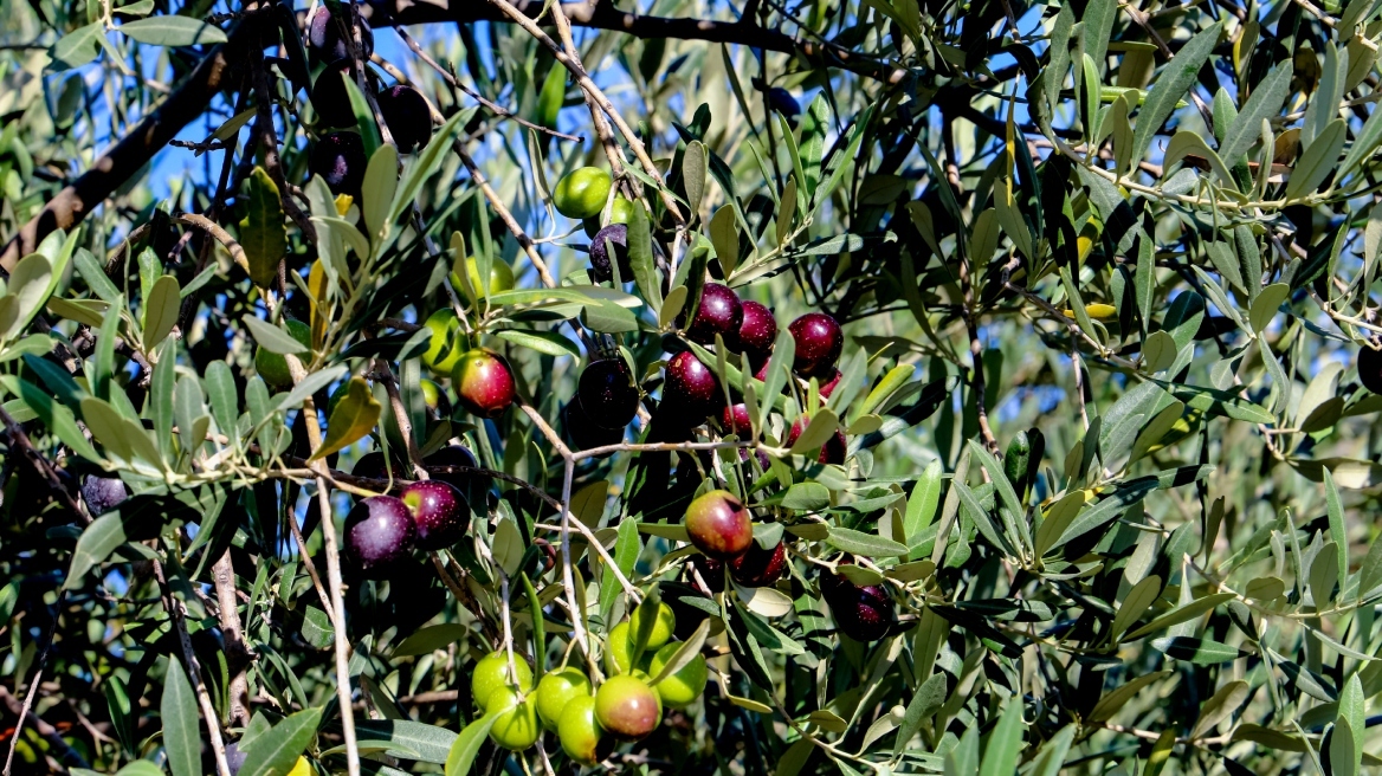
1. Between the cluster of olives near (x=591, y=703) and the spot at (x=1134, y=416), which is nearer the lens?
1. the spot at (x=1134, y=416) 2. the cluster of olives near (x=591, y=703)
2
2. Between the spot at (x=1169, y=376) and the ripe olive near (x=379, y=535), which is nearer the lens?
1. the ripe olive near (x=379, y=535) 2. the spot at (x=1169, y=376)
1
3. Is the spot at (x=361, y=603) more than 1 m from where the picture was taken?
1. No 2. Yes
1
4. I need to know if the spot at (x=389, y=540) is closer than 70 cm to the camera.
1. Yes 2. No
1
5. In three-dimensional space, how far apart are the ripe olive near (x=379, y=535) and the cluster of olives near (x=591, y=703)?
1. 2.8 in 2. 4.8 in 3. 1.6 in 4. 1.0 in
1
